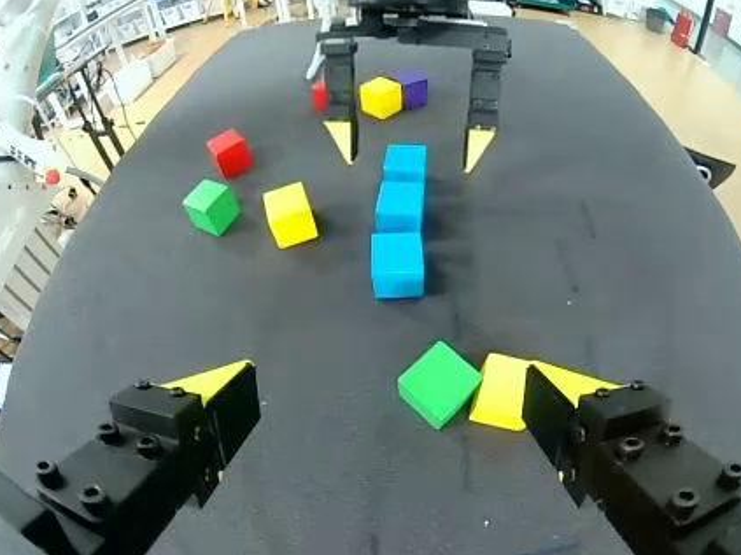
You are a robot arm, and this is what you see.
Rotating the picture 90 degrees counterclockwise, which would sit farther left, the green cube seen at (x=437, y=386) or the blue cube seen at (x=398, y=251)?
the blue cube
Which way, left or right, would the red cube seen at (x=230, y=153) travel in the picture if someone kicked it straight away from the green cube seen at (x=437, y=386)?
left
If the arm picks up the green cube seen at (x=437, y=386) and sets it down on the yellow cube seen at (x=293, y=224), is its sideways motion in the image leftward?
yes
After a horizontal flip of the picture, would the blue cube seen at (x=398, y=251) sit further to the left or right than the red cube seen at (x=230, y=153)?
left
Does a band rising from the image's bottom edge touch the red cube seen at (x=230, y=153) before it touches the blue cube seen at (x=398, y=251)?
no
